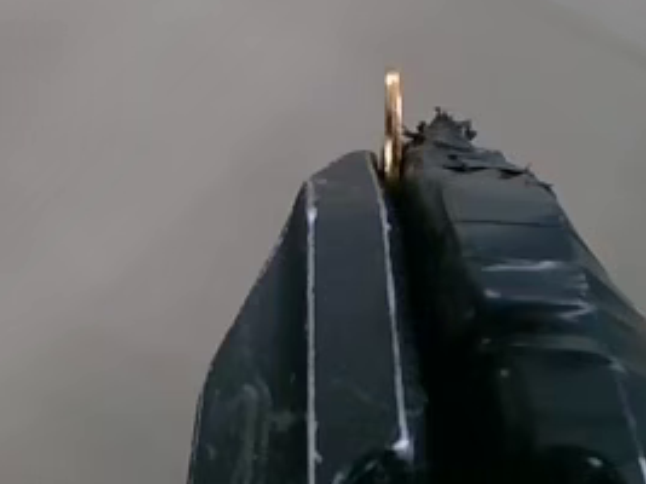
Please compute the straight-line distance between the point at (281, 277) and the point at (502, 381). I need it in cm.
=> 1.8 centimeters
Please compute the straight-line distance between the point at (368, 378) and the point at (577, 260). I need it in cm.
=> 1.9 centimeters
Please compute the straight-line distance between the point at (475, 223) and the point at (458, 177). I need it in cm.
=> 0.8 centimeters
